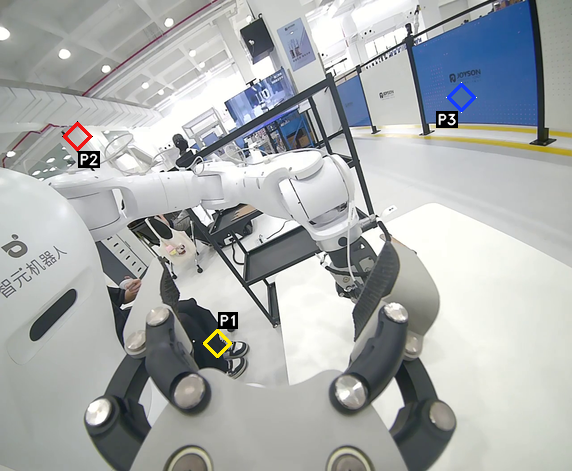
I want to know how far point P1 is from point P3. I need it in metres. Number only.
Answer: 3.42
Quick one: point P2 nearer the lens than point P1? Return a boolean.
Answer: false
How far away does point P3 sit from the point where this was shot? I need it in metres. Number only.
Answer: 2.27
